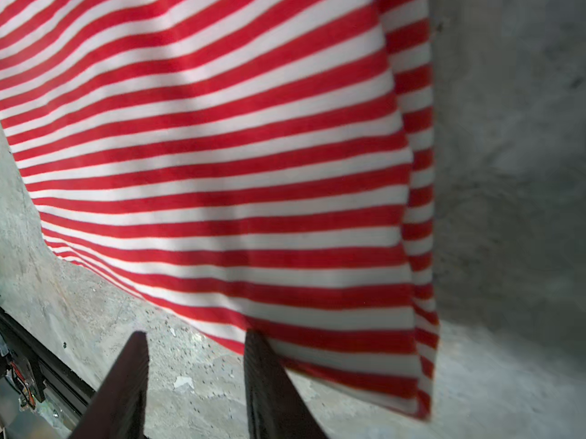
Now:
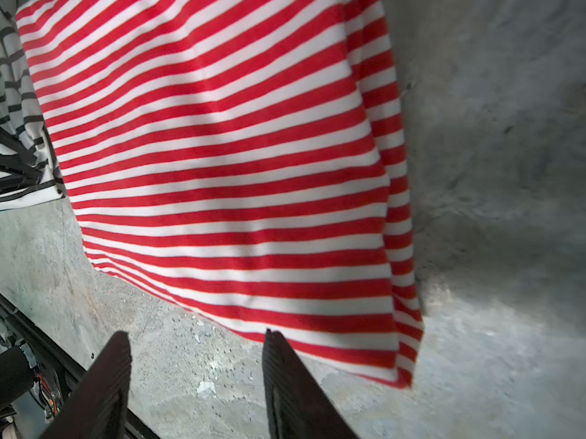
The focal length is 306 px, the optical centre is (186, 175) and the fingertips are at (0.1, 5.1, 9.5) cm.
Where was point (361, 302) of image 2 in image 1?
[371, 313]
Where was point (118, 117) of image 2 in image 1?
[69, 80]
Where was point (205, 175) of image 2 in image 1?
[175, 150]
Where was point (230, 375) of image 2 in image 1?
[209, 371]
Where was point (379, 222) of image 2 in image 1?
[398, 210]
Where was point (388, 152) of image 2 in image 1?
[413, 116]
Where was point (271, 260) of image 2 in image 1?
[255, 258]
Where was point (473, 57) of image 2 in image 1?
out of view
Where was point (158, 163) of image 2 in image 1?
[119, 136]
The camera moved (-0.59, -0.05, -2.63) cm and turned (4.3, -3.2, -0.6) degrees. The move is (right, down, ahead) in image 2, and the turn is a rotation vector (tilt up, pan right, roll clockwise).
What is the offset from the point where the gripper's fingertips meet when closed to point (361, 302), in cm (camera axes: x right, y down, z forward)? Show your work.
In image 1: (371, 313)
Lens distortion: small
Without the rotation = (371, 313) rotated by (-4.3, 3.2, 0.6) degrees = (401, 350)
Disparity in y = 350 - 302 = 48 px
Pixels from centre = 350 - 175 = 175 px
Depth = (focal length * move down - pixels from centre * move ahead) / disparity = (306 * (-0.05) - 175 * (-2.63)) / 48 = (-15.3 - (-460.25)) / 48 = 444.95 / 48 = 9.3 cm
Right of the camera ≈ 5.3 cm
Down from the camera ≈ 3.6 cm
Offset = (right, down, depth) - fingertips = (5.3, 3.6, 9.3) - (0.1, 5.1, 9.5) = (5.2, -1.5, -0.2) cm
Would the fingertips close on that exact spot? no
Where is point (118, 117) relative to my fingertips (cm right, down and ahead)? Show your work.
In image 1: (69, 80)
Lens distortion: small
Without the rotation = (69, 80) rotated by (-4.3, 3.2, 0.6) degrees = (91, 105)
Disparity in x = 91 - 118 = -27 px
Pixels from centre = 91 - 186 = -95 px
Depth = (focal length * move right - pixels from centre * move ahead) / disparity = (306 * (-0.59) - (-95) * (-2.63)) / (-27) = (-180.54 - 249.85) / (-27) = -430.39 / (-27) = 15.9 cm
Right of the camera ≈ -3.6 cm
Down from the camera ≈ -2.8 cm
Offset = (right, down, depth) - fingertips = (-3.6, -2.8, 15.9) - (0.1, 5.1, 9.5) = (-3.7, -7.9, 6.4) cm
Would the fingertips close on that exact spot? no
